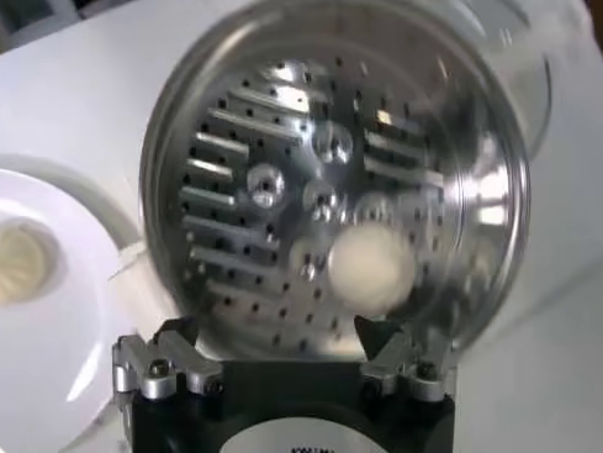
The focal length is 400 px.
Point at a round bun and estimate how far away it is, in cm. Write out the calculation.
Pixel: (4, 256)
Edges: (3, 226), (3, 303)
Size in the image = 303 − 226 = 77 px
True size ≈ 7.8 cm
Distance from the camera = focal length × true size ÷ size in the image = 400 × 7.8 ÷ 77 = 40.5 cm
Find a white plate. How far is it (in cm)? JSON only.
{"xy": [15, 396], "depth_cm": 43.4}
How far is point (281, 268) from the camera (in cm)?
35.5
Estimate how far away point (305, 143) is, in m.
0.36
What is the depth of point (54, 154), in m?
0.45
